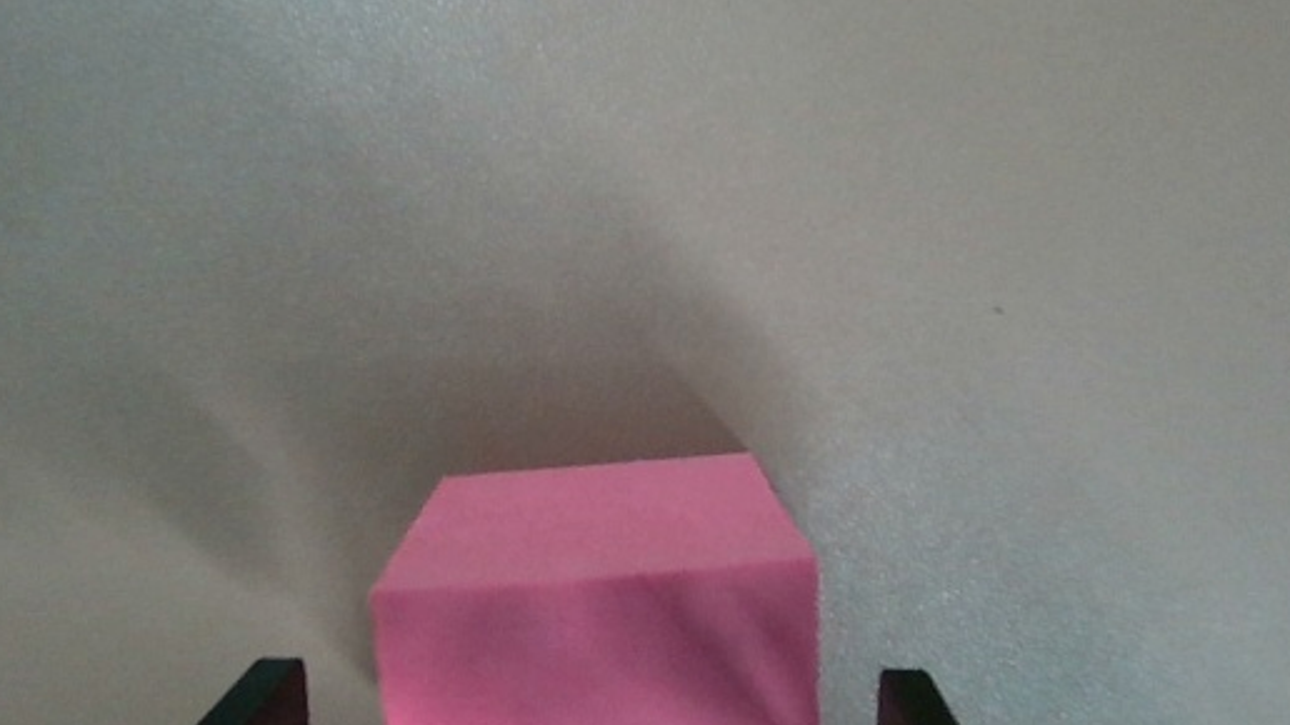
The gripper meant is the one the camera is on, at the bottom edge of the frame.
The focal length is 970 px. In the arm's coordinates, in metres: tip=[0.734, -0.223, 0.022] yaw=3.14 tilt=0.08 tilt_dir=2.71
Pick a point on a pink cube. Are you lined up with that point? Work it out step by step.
Pink cube: pixel (598, 701)
Spot straight below the gripper: (594, 717)
Gap right in the picture: about 0.000 m
Gap up in the picture: about 0.020 m
Picture right, in the arm's axes = (cos(yaw), sin(yaw)) = (cos(3.14), sin(3.14)) = (-1.000, 0.002)
Picture up, in the arm's axes = (-sin(yaw), cos(yaw)) = (-0.002, -1.000)
Move = gap right * picture right + gap up * picture up = 0.000 * (-1.000, 0.002) + 0.020 * (-0.002, -1.000) = (0.000, -0.020) m
Goal = tip + move = (0.734, -0.223) + (0.000, -0.020) = (0.734, -0.243) m
Distance to move = sqrt(0.000^2 + (-0.020)^2) = 0.02000 m
Lined up (within 0.02 m)? 0.02000 >= 0.02, so no
